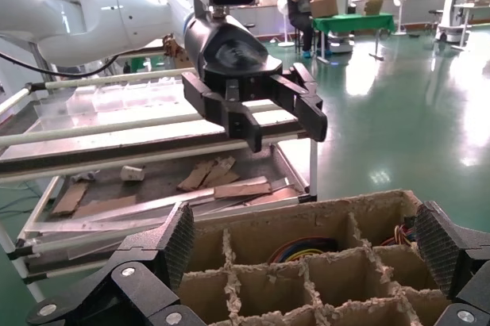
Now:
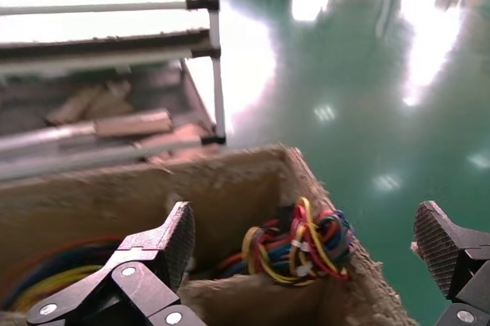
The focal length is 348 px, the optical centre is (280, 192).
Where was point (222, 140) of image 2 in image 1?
[314, 198]
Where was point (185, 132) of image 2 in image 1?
[281, 193]
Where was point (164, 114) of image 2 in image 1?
[264, 180]
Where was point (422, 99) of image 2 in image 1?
[480, 159]
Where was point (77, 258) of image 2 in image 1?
[302, 244]
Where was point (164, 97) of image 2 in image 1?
[260, 168]
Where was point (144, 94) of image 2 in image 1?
[245, 166]
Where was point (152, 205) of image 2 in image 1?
[337, 218]
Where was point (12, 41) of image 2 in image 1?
[183, 135]
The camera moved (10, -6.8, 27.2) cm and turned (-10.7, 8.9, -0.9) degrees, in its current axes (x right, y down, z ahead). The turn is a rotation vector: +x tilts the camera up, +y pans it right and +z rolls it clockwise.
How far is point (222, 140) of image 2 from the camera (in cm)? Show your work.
Same point in image 1: (314, 198)
Lens distortion: small
Corrected for the turn = (314, 198) rotated by (10.7, -8.9, 0.9) degrees = (260, 133)
Parallax in x = 260 - 222 = 38 px
Pixels from centre = 260 - 280 = -20 px
Depth = (focal length * move right - pixels from centre * move ahead) / parallax = (348 * 10 - (-20) * 27.2) / 38 = (3480 - (-544)) / 38 = 4024 / 38 = 105.9 cm
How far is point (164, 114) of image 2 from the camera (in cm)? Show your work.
Same point in image 1: (264, 180)
Lens distortion: small
Corrected for the turn = (264, 180) rotated by (10.7, -8.9, 0.9) degrees = (208, 112)
Parallax in x = 208 - 164 = 44 px
Pixels from centre = 208 - 280 = -72 px
Depth = (focal length * move right - pixels from centre * move ahead) / parallax = (348 * 10 - (-72) * 27.2) / 44 = (3480 - (-1958.4)) / 44 = 5438.4 / 44 = 123.6 cm
